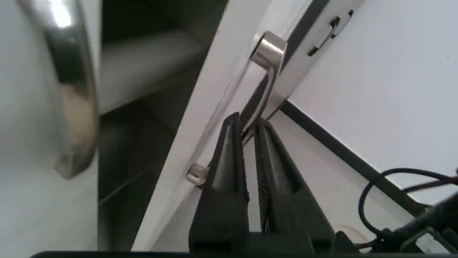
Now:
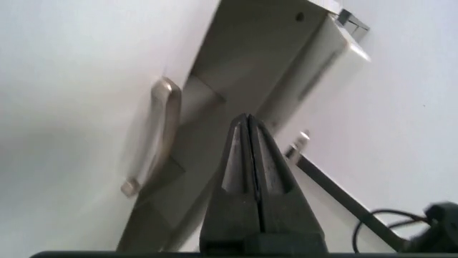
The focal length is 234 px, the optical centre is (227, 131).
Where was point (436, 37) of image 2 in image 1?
out of view
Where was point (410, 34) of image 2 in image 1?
out of view
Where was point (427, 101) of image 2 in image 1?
[451, 58]
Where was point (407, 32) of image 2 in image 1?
out of view
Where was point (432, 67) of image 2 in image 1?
out of view
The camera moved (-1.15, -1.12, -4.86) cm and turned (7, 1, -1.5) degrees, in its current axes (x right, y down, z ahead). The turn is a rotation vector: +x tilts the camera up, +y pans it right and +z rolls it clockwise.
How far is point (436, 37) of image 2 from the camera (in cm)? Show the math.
Same point in image 1: out of view, so can't triangulate
Estimated depth ≈ 63.5 cm
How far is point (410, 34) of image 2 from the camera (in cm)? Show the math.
Same point in image 1: out of view, so can't triangulate
Estimated depth ≈ 65.4 cm
